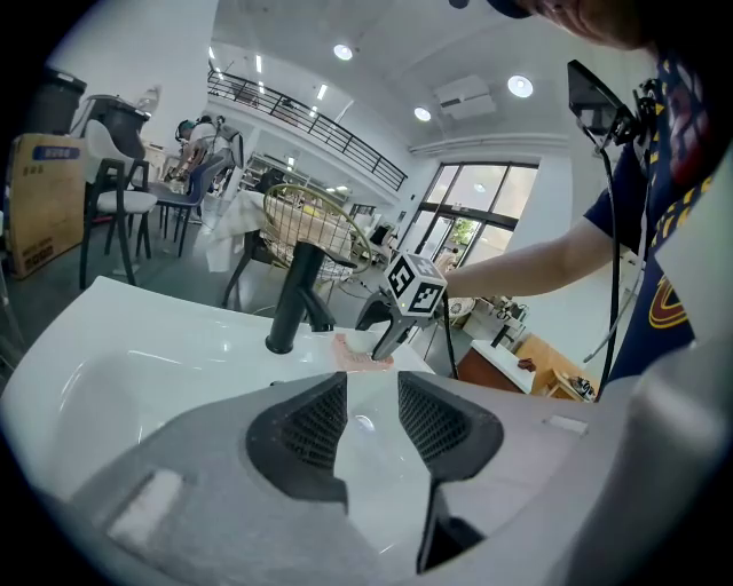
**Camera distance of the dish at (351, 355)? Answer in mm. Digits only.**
319

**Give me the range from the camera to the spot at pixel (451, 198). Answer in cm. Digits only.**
465.4

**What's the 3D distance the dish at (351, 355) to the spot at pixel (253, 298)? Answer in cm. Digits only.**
108.6

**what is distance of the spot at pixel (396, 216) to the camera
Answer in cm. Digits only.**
592.4

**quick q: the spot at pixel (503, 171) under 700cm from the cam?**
yes

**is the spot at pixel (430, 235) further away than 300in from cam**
no

